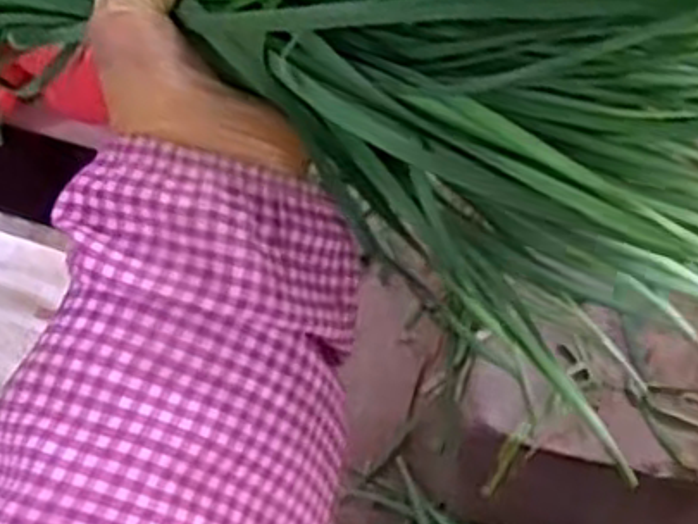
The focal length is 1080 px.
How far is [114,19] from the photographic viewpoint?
0.382m

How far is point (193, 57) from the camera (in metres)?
0.385

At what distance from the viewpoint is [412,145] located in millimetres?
378

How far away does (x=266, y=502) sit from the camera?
14.19 inches

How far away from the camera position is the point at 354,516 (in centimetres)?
81.2

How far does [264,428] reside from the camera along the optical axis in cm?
35.8

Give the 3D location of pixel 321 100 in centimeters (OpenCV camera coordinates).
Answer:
(-0.8, -5.4, 36.5)

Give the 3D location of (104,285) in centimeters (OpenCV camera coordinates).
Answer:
(-7.4, 0.7, 35.1)

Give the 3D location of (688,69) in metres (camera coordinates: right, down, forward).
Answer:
(0.113, -0.064, 0.347)

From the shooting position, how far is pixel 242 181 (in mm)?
360

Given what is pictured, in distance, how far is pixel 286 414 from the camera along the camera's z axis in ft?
1.194

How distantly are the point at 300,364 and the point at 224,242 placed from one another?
49 mm

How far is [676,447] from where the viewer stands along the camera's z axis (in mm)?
598
